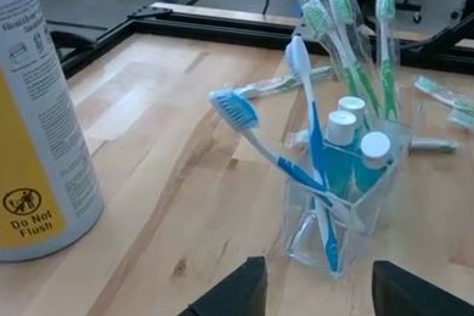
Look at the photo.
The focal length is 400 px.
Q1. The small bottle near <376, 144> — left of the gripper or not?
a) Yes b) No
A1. b) No

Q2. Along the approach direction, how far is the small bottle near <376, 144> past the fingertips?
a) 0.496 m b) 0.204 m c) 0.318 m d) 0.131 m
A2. b) 0.204 m

